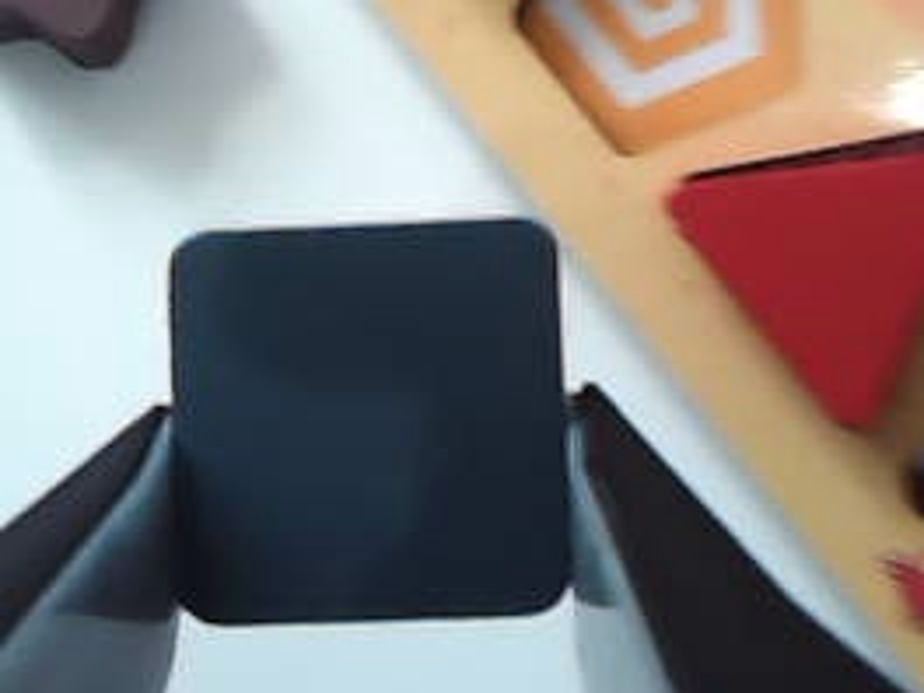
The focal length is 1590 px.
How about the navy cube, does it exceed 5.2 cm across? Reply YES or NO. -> NO
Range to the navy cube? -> 12.7 cm
